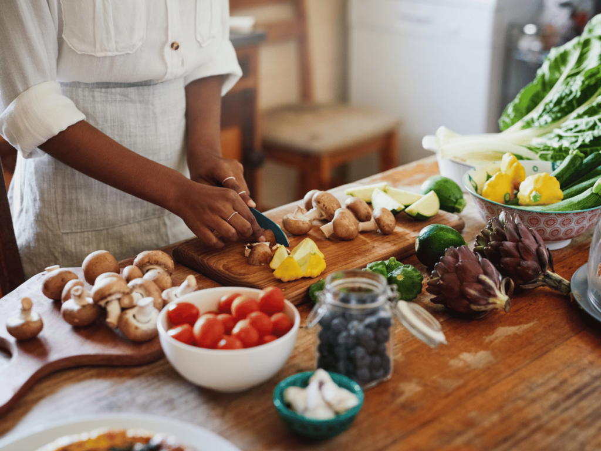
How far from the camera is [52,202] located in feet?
4.62

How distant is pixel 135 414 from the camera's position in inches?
30.5

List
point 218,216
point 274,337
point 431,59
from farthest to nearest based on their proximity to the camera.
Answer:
point 431,59 > point 218,216 > point 274,337

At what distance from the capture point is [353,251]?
124 cm

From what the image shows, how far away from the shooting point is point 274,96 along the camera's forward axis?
354 centimetres

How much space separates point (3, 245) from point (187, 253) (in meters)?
0.46

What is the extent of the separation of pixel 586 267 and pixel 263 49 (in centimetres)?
261

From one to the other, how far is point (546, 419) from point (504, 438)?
8 cm

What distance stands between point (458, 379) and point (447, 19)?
2.71 meters

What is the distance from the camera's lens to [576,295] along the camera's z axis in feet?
3.39

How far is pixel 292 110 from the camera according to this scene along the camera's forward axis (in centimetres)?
338

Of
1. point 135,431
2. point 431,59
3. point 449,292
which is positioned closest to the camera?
point 135,431

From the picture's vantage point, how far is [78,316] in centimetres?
94

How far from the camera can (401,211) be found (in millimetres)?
1414

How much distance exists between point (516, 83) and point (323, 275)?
8.32ft

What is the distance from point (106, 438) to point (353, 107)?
2.95 metres

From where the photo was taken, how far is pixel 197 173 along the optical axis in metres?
1.42

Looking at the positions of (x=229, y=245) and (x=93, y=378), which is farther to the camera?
(x=229, y=245)

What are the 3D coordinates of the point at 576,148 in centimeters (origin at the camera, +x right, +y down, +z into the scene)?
(69, -19, 145)

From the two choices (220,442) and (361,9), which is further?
(361,9)

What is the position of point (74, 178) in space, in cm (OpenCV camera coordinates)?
(-55, -11, 140)

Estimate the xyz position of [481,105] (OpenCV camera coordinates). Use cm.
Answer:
(99, -65, 314)
